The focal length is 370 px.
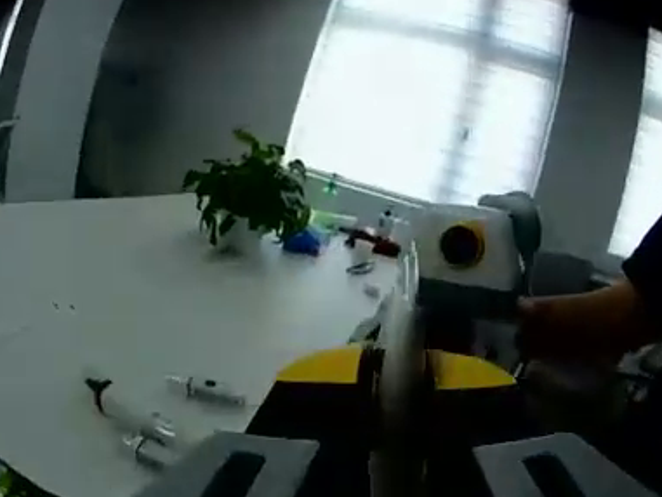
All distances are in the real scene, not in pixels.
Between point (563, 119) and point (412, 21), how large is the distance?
129.3 centimetres

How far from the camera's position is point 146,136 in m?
2.98

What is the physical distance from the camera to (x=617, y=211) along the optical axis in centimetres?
199.5

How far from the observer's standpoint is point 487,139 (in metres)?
2.23

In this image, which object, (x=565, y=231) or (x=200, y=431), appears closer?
(x=200, y=431)

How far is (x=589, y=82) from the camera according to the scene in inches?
73.79

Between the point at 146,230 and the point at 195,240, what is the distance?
0.547 ft

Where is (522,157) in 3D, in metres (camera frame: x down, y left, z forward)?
(-0.589, -1.279, 2.175)

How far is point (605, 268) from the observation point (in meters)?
2.10

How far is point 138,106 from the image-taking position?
9.755ft

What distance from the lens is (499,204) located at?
0.22 metres

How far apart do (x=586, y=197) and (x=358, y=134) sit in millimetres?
1677

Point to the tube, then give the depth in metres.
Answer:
(391, 461), 0.094 metres

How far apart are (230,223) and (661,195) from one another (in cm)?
279.7

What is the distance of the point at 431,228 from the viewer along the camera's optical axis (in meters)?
0.21

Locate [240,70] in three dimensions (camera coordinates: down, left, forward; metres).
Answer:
(-1.373, 0.771, 2.636)

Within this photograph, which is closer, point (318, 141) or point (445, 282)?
point (445, 282)

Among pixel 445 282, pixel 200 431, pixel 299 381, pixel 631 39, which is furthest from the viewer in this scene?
pixel 631 39

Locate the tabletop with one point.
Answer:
(23, 278)
